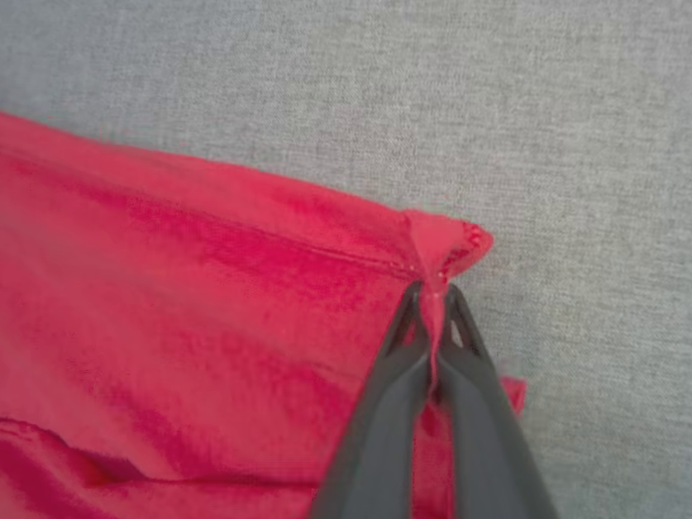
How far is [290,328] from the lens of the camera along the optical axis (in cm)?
14.5

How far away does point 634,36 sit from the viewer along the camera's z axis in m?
0.12

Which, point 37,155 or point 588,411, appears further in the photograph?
point 37,155

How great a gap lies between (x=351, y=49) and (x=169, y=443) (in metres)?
0.16

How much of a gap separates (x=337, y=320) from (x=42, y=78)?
190 mm

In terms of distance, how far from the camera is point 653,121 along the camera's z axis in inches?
4.50

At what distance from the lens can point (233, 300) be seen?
15.4cm

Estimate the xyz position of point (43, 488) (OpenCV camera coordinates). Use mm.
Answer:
(-117, 90, 174)

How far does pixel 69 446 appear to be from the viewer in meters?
0.18

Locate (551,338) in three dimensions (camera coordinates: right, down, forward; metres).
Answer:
(0.066, 0.026, 0.123)

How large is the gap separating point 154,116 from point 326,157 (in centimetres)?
8.1

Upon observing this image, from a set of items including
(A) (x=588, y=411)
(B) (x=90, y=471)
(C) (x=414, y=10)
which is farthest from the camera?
(B) (x=90, y=471)

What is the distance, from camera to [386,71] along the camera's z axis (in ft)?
0.48

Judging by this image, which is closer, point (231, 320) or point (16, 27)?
point (231, 320)

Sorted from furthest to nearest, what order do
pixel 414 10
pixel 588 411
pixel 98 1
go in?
pixel 98 1 > pixel 414 10 > pixel 588 411

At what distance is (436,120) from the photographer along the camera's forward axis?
0.14 m

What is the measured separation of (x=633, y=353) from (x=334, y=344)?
96mm

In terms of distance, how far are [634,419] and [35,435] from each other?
22.6 centimetres

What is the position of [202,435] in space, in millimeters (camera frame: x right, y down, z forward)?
(-50, 63, 155)

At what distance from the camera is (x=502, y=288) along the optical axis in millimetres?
129

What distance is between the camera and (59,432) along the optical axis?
0.18 m

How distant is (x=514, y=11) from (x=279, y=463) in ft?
0.58

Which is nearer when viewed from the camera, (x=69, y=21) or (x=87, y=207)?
(x=87, y=207)
